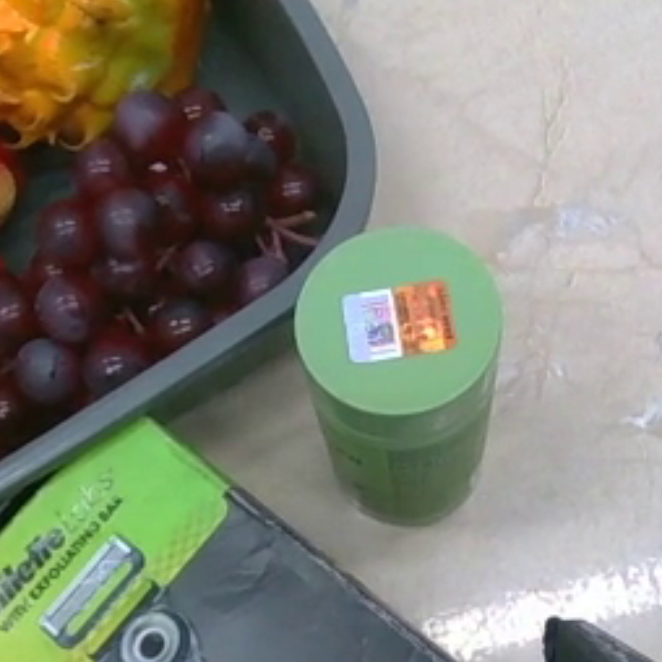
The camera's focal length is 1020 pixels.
Which is farther from the spot the photo was taken from, the green capped cup or the grey fruit bowl? Tell me briefly. That's the grey fruit bowl.
open gripper how much for the green capped cup? In centimetres, please. Roughly is fine. Tell me briefly. 5 cm
